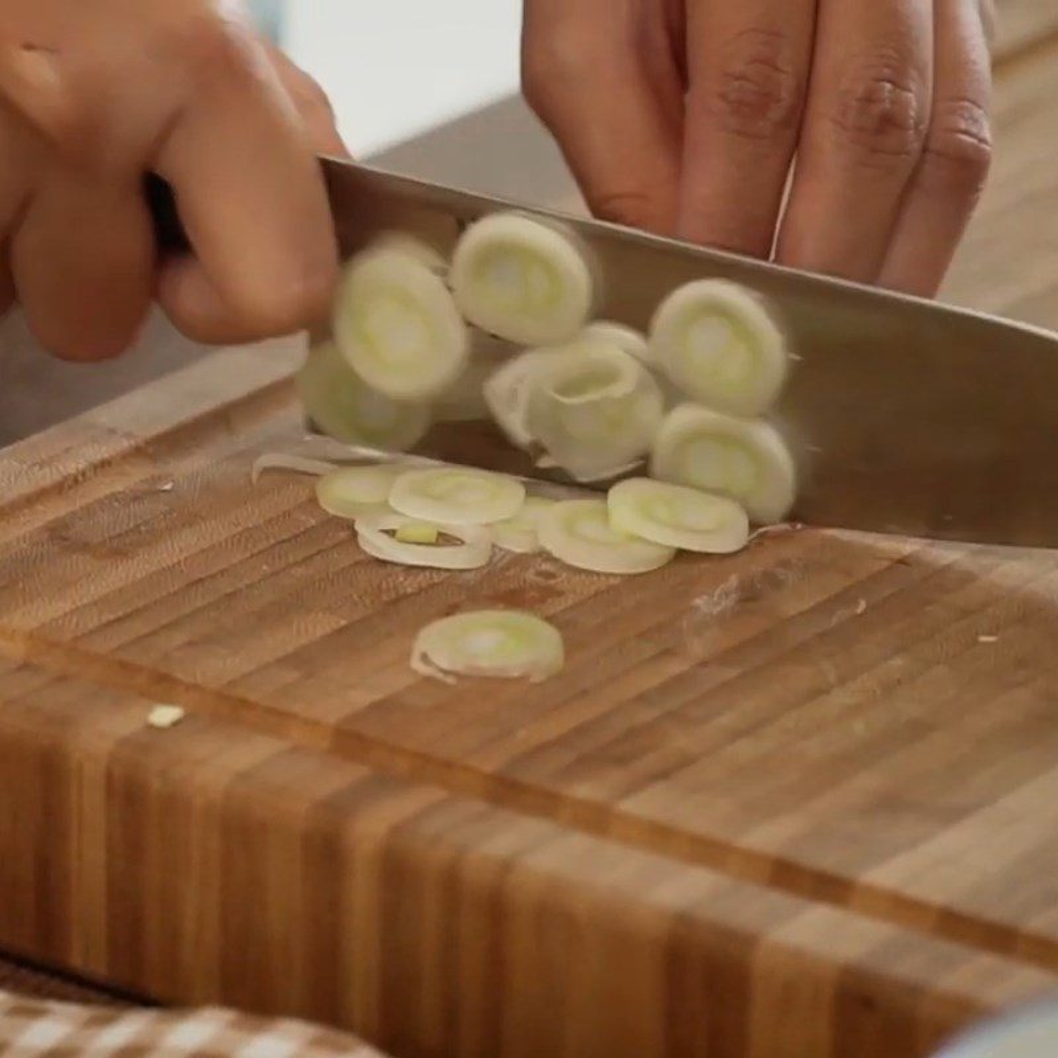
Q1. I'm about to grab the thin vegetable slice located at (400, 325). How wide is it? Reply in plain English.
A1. 0.026 m wide.

